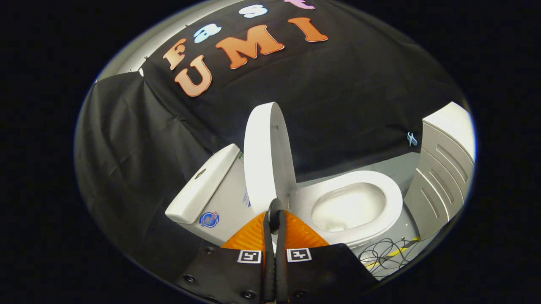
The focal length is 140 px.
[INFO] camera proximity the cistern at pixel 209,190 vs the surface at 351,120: the cistern at pixel 209,190
